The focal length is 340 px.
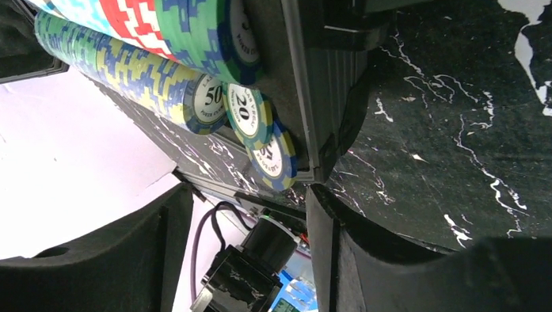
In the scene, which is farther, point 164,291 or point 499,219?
point 499,219

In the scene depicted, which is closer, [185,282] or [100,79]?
[100,79]

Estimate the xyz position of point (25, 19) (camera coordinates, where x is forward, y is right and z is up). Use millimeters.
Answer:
(241, -184, 100)

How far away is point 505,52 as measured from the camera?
0.11 meters

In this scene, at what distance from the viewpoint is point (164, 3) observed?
9.2cm

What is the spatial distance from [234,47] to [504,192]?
15.0cm

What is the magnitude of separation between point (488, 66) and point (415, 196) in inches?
4.44

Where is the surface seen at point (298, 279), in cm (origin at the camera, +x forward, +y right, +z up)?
(72.1, 4.5, -25.8)

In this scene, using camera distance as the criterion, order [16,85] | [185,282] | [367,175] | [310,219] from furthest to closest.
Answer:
1. [185,282]
2. [16,85]
3. [367,175]
4. [310,219]

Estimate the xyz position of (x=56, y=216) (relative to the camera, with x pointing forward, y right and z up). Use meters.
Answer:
(0.557, -0.366, -0.101)

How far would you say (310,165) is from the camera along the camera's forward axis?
0.15 m

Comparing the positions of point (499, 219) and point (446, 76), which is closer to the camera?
point (446, 76)

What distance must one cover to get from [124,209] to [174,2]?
605mm

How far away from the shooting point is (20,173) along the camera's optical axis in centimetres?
52.2

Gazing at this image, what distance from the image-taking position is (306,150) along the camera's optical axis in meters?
0.14

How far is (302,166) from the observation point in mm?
157

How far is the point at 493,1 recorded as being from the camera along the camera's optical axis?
0.10 metres

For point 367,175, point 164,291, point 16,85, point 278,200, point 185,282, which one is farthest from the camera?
point 185,282

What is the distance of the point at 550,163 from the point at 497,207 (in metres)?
0.05

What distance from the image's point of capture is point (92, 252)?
0.238ft

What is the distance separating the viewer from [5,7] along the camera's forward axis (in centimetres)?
23.4

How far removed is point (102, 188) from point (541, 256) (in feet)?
2.15

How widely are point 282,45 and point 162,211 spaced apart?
0.06 m
